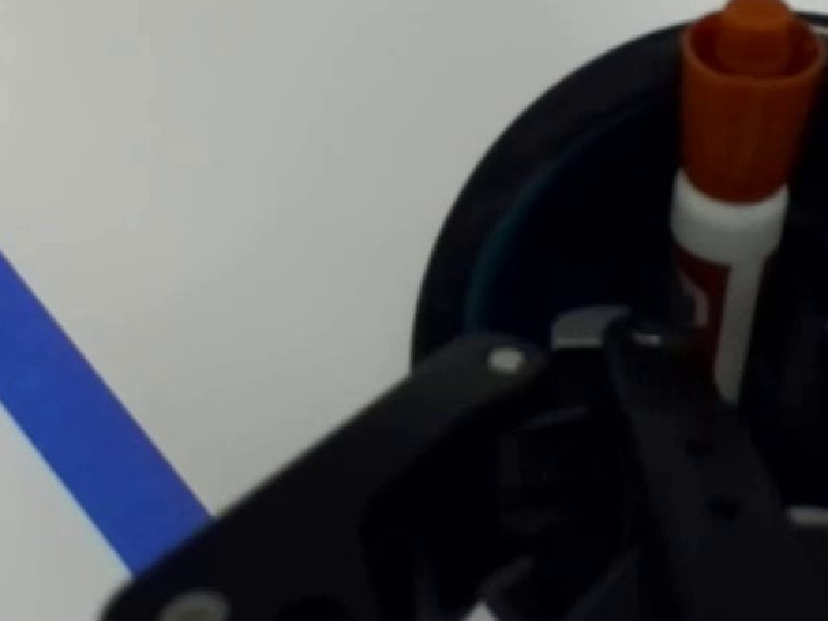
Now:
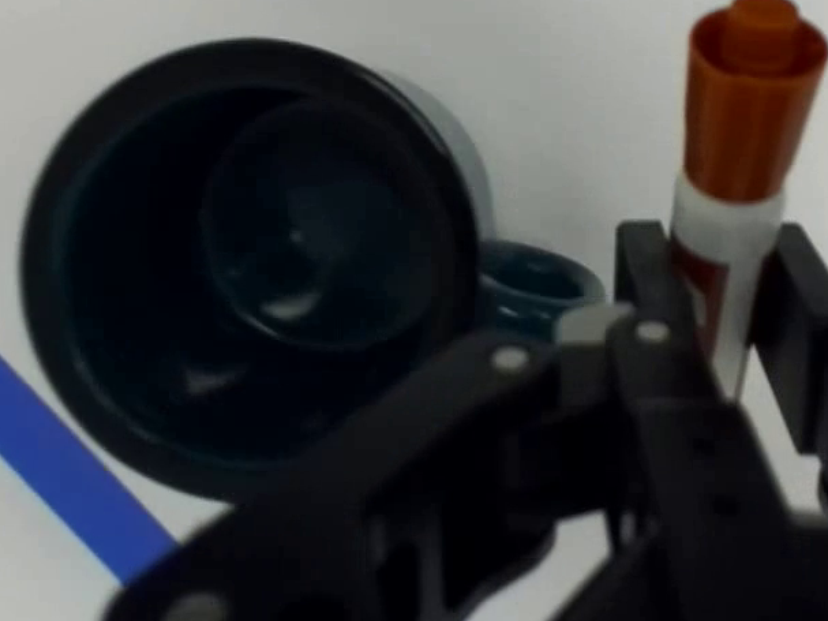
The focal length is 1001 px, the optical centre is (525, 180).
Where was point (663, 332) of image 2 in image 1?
on the gripper
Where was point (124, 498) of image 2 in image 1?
out of view
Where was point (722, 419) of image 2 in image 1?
on the gripper
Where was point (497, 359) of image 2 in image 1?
on the gripper
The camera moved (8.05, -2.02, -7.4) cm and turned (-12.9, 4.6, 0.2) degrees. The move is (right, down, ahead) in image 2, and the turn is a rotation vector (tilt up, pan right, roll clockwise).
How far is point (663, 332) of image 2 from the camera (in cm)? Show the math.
Match in image 1: it moves with the camera, so can't triangulate
Estimated depth ≈ 12.7 cm
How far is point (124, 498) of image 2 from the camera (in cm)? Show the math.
Match in image 1: out of view, so can't triangulate
Estimated depth ≈ 31.6 cm
